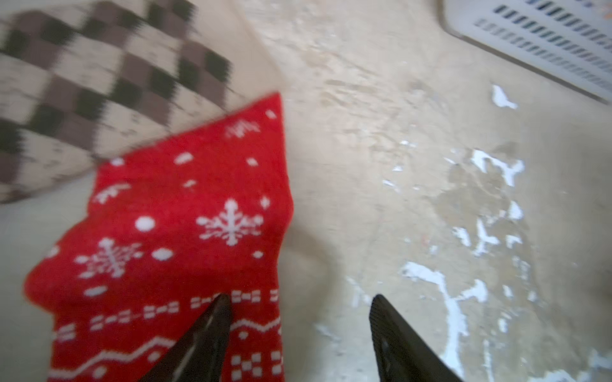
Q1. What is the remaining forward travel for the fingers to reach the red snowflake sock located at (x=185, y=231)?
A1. 0.9 cm.

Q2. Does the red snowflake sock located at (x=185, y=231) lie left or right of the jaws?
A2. Left.

